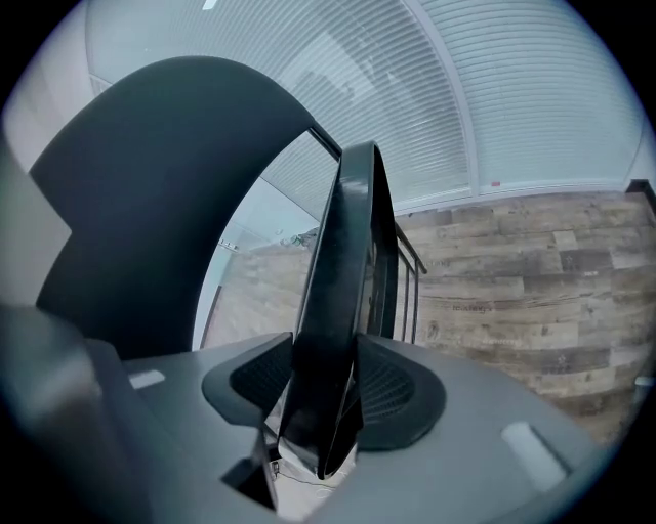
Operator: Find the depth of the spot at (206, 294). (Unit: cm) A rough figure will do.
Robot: 308 cm
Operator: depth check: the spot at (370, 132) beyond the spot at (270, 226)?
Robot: no
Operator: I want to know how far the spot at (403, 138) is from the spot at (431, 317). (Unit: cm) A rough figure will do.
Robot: 83 cm
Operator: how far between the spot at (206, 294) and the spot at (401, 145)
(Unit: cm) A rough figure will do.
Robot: 427 cm
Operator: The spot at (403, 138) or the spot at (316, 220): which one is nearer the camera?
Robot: the spot at (403, 138)
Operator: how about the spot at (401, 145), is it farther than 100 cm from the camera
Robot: no
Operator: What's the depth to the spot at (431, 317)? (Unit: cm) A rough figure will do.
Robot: 63 cm
